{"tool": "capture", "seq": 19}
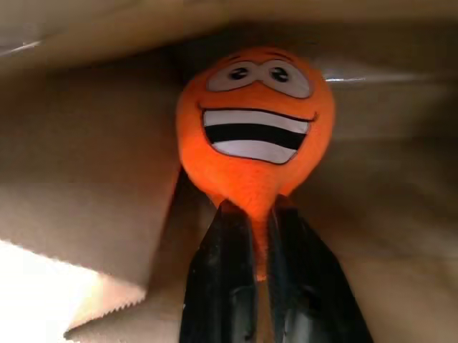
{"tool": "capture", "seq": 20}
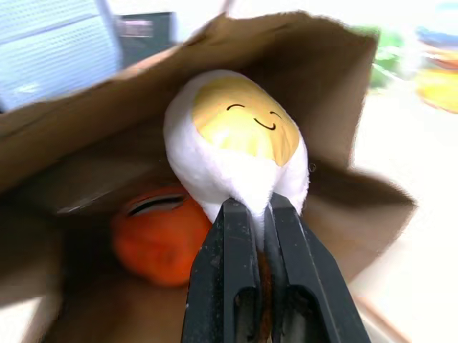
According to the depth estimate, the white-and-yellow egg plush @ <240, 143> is 3.6 in from the camera.
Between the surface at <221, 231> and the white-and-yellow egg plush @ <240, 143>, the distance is 1.2 in.
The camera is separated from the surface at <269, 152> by 3.6 in.
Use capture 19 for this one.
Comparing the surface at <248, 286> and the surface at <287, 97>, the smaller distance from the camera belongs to the surface at <248, 286>.
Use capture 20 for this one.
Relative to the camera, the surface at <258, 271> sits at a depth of 2.5 in.
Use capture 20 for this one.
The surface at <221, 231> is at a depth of 2.9 in.
